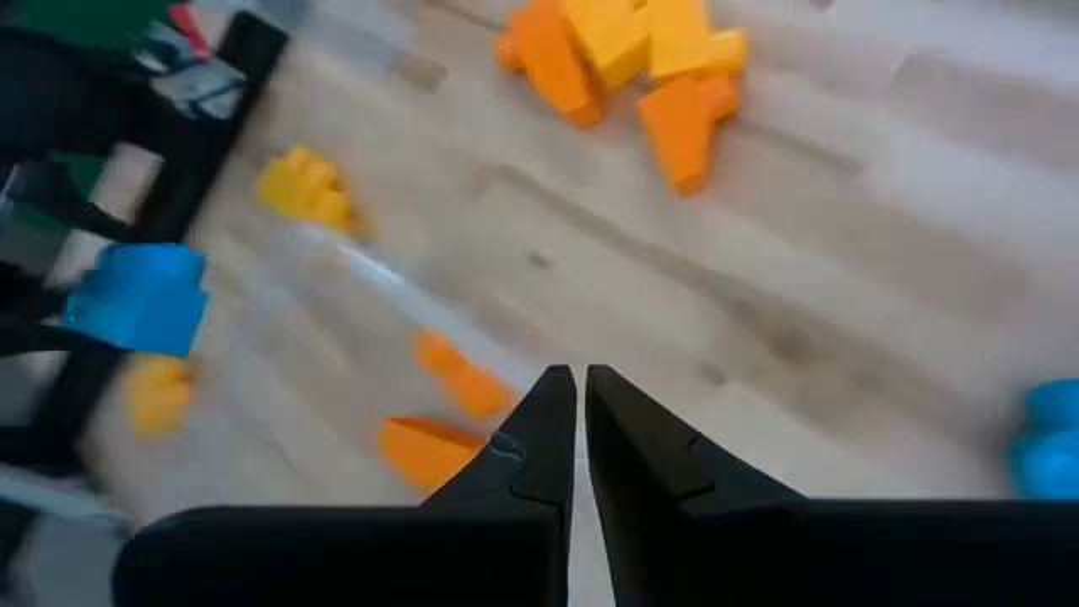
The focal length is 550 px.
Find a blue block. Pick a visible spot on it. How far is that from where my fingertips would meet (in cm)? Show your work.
Where the fingertips would meet: at (590, 392), depth ≈ 10.9 cm
Blue block: at (137, 302), depth ≈ 29.7 cm
Ahead = object depth − fingertip depth = 29.7 − 10.9 = 18.8 cm
Right of the fingertips ≈ -22.9 cm
Down from the fingertips ≈ -1.7 cm
Straight-line distance = √(ahead² + right² + down²) = √(18.8² + (-22.9)² + (-1.7)²) = 29.7 cm
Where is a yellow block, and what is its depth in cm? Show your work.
Position in the image: (300, 188)
Edges: (303, 222), (336, 168)
Span in pixels = √((336 − 303)² + (222 − 168)²) = 63 px
True span ≈ 5.4 cm
Distance from the camera = focal length × true span / span in pixels = 550 × 5.4 / 63 = 47.1 cm
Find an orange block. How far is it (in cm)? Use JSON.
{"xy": [429, 449], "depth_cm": 37.0}
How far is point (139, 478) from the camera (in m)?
0.55
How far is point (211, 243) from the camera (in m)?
0.55
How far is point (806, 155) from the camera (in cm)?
33.1
